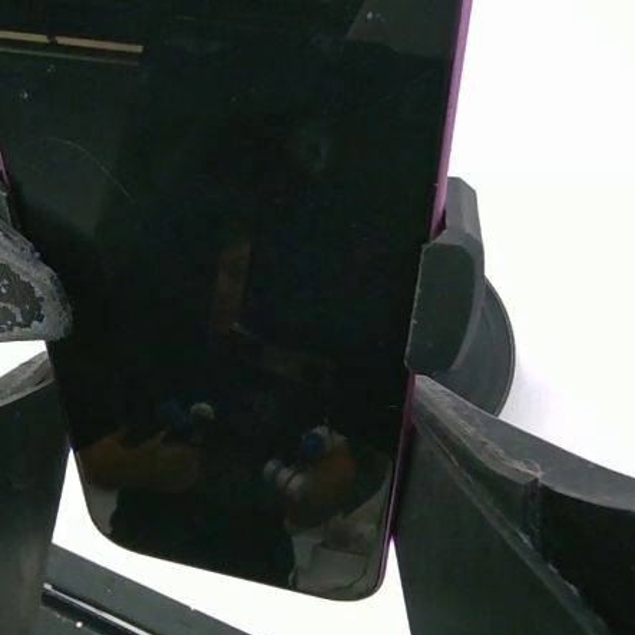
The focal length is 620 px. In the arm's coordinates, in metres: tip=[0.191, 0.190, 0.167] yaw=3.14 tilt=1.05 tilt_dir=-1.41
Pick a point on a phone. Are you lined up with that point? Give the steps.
Phone: at (221, 89)
Going straight down, the gripper lands at: (225, 371)
Gap right in the picture ≈ 0.018 m
Gap up in the picture ≈ 0.036 m
Picture right, in the arm's axes = (cos(yaw), sin(yaw)) = (cos(3.14), sin(3.14)) = (-1.000, 0.002)
Picture up, in the arm's axes = (-sin(yaw), cos(yaw)) = (-0.002, -1.000)
Move = gap right * picture right + gap up * picture up = 0.018 * (-1.000, 0.002) + 0.036 * (-0.002, -1.000) = (-0.018, -0.036) m
Target = tip + move = (0.191, 0.190) + (-0.018, -0.036) = (0.173, 0.154) m
Length of the move = sqrt((-0.018)^2 + (-0.036)^2) = 0.040 m
Lined up (within 0.02 m)? 0.040 >= 0.02, so no
